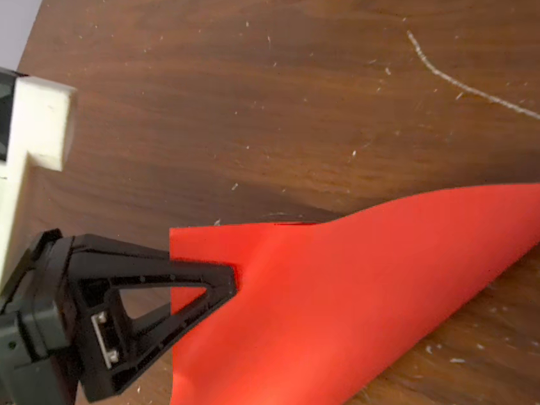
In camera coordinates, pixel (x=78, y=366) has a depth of 0.18 meters.
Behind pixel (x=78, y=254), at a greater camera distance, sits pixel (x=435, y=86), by 0.04 meters.
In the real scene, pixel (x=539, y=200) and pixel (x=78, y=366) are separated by 0.19 meters, point to point.
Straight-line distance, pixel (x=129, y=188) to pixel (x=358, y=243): 0.21 meters.
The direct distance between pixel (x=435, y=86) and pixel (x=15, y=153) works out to 0.19 meters.
